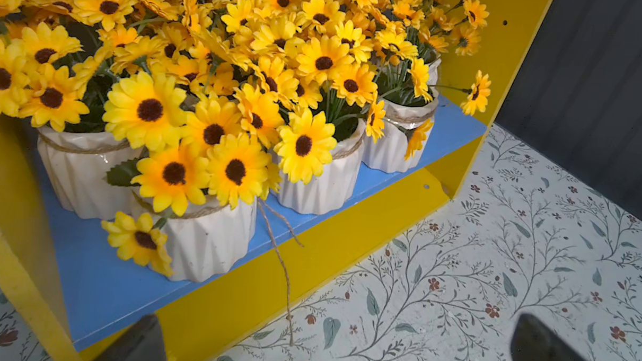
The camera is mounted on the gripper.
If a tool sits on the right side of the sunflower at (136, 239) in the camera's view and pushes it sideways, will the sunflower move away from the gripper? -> Yes.
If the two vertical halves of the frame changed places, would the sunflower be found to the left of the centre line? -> No.
